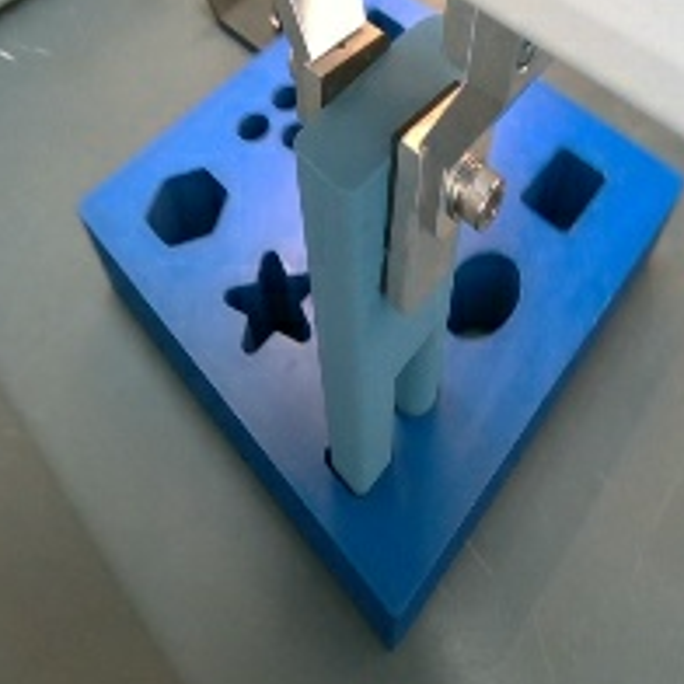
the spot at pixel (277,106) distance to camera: 32.8 cm
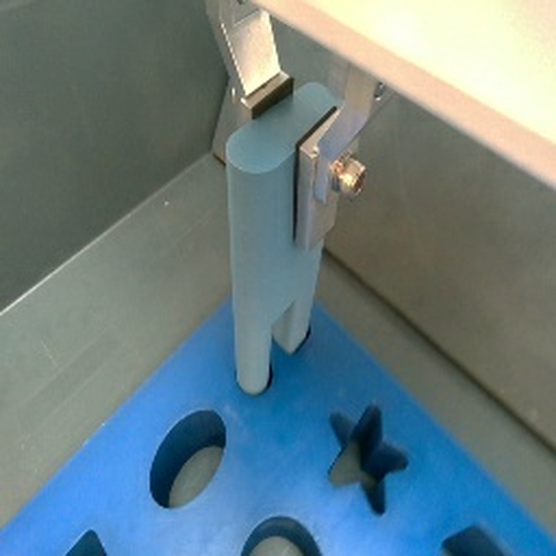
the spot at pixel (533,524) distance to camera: 17.9 cm
